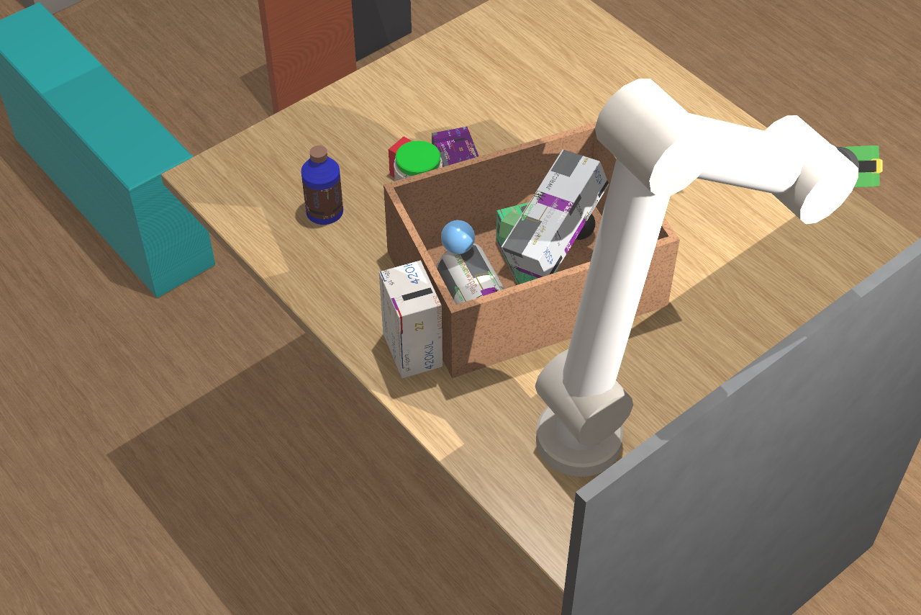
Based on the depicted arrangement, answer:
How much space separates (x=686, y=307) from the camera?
2419 mm

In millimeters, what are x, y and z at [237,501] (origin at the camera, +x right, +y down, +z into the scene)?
(-510, 443, 3230)

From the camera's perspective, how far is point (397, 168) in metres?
2.473

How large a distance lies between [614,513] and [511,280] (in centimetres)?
63.3

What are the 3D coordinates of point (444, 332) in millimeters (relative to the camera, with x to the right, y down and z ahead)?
(-26, 40, 2277)

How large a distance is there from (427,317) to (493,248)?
0.321m

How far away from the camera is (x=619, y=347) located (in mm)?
2022

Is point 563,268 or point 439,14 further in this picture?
point 439,14

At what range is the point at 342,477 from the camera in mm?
3270

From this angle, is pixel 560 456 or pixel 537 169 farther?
pixel 537 169

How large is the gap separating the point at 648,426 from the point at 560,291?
258 millimetres

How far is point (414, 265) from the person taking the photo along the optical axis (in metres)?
2.267

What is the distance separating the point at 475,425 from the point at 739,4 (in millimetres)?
2513

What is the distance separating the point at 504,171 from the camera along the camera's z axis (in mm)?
2445

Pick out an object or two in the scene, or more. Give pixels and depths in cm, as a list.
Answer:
- ball [457, 237]: 233.5 cm
- box [555, 214]: 229.0 cm

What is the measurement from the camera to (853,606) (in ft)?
10.048

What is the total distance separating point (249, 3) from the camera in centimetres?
435.8

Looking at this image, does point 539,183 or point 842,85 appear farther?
point 842,85
